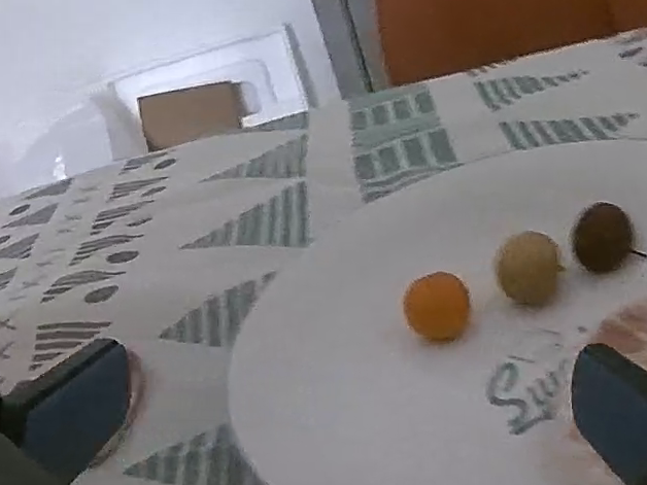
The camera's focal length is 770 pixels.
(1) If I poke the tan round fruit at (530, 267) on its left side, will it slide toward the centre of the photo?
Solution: no
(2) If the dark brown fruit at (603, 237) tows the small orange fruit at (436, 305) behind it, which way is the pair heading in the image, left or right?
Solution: right
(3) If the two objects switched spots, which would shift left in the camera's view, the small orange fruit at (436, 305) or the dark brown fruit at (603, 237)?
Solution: the dark brown fruit
